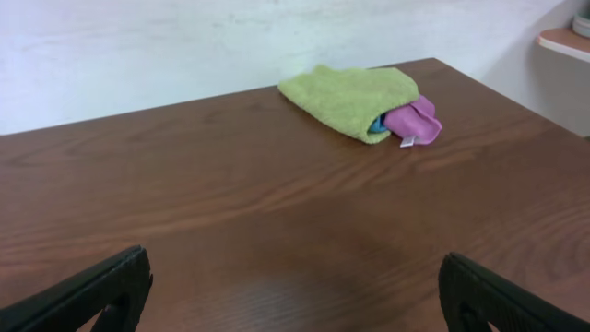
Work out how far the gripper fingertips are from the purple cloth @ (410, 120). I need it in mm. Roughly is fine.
418
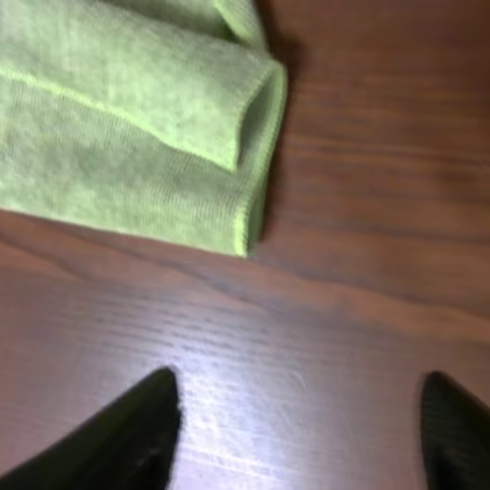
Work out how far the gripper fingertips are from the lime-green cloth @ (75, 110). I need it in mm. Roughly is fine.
193
